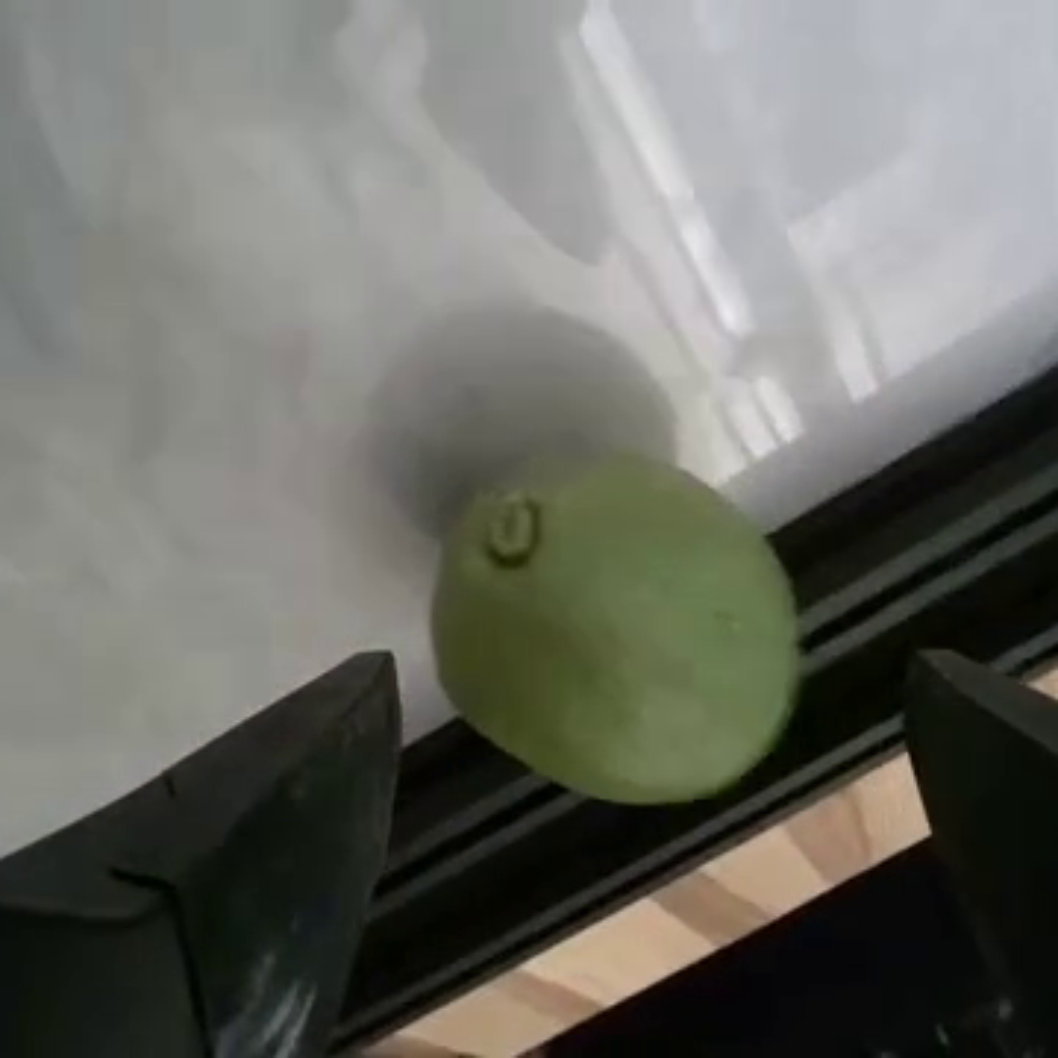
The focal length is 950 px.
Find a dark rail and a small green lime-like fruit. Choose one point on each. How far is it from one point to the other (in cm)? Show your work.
Dark rail: at (994, 486), depth ≈ 18.6 cm
Small green lime-like fruit: at (612, 624), depth ≈ 12.1 cm
Offset in the image plane ≈ 8.1 cm
Depth offset = 18.6 - 12.1 = 6.5 cm
Total distance = sqrt(offset in the image plane^2 + depth offset^2) = sqrt(8.1^2 + 6.5^2) = 10.4 cm
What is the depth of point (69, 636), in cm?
14.5
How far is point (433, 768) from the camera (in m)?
0.196
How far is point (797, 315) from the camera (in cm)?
15.4
